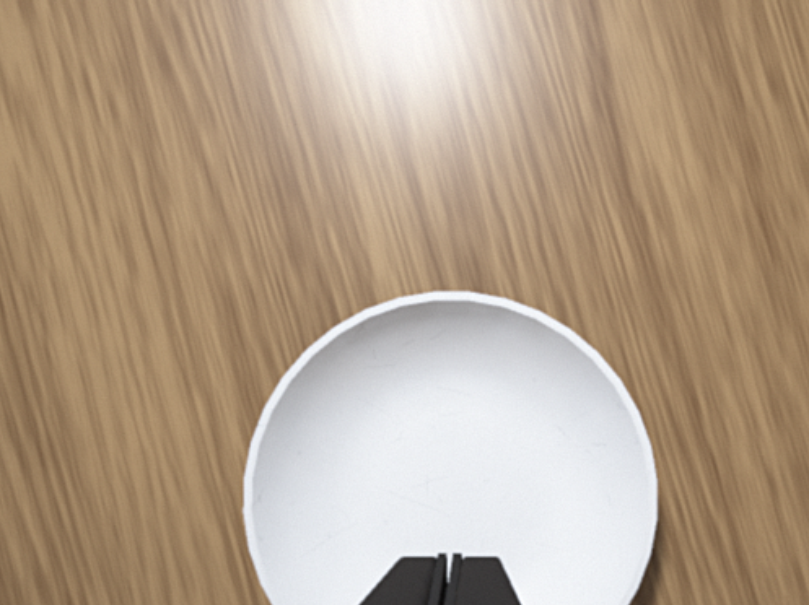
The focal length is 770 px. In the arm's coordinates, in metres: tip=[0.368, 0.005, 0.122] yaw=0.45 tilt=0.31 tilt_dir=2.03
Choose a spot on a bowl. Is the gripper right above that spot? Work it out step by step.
Bowl: pixel (453, 467)
Going straight down, the gripper lands at: (492, 476)
Offset right in the picture ≈ -0.016 m
Offset up in the picture ≈ 0.004 m
Picture right, in the arm's axes = (cos(yaw), sin(yaw)) = (cos(0.45), sin(0.45)) = (0.900, 0.435)
Picture up, in the arm's axes = (-sin(yaw), cos(yaw)) = (-0.435, 0.900)
Move = offset right · picture right + offset up · picture up = -0.016 · (0.900, 0.435) + 0.004 · (-0.435, 0.900) = (-0.016, -0.003) m
New position = tip + move = (0.368, 0.005) + (-0.016, -0.003) = (0.352, 0.002) m
Length of the move = √((-0.016)² + (-0.003)²) = 0.016 m
Lined up (within 0.02 m)? 0.016 < 0.02, so yes
